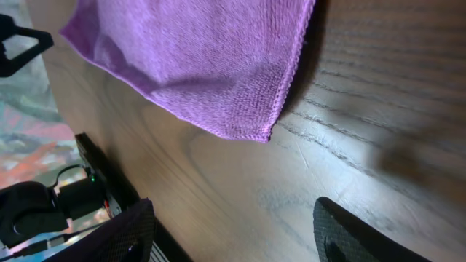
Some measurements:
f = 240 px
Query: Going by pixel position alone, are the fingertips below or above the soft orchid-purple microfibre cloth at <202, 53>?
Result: below
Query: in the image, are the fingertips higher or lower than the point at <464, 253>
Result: higher
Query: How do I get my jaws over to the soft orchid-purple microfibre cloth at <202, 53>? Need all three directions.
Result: 0.7 in left; 2.1 in up; 3.4 in forward
